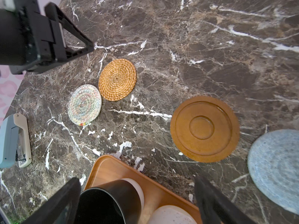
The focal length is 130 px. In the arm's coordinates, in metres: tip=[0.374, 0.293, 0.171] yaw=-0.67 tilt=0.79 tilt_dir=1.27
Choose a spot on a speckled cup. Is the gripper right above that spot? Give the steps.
Speckled cup: pixel (169, 215)
Going straight down, the gripper lands at: (165, 162)
Gap right in the picture ≈ 0.010 m
Gap up in the picture ≈ -0.060 m
Picture right, in the arm's axes = (cos(yaw), sin(yaw)) = (cos(-0.67), sin(-0.67)) = (0.784, -0.621)
Picture up, in the arm's axes = (-sin(yaw), cos(yaw)) = (0.621, 0.784)
Move = gap right · picture right + gap up · picture up = 0.010 · (0.784, -0.621) + (-0.060) · (0.621, 0.784) = (-0.029, -0.053) m
Target = tip + move = (0.374, 0.293) + (-0.029, -0.053) = (0.345, 0.240) m
Distance to move = √((-0.029)² + (-0.053)²) = 0.060 m
Lined up (within 0.02 m)? 0.060 ≥ 0.02, so no
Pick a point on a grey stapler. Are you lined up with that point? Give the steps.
Grey stapler: pixel (13, 142)
Going straight down, the gripper lands at: (165, 162)
Gap right in the picture ≈ -0.406 m
Gap up in the picture ≈ 0.038 m
Picture right, in the arm's axes = (cos(yaw), sin(yaw)) = (cos(-0.67), sin(-0.67)) = (0.784, -0.621)
Picture up, in the arm's axes = (-sin(yaw), cos(yaw)) = (0.621, 0.784)
Move = gap right · picture right + gap up · picture up = -0.406 · (0.784, -0.621) + 0.038 · (0.621, 0.784) = (-0.295, 0.282) m
Target = tip + move = (0.374, 0.293) + (-0.295, 0.282) = (0.079, 0.575) m
Distance to move = √((-0.295)² + 0.282²) = 0.408 m
Lined up (within 0.02 m)? 0.408 ≥ 0.02, so no
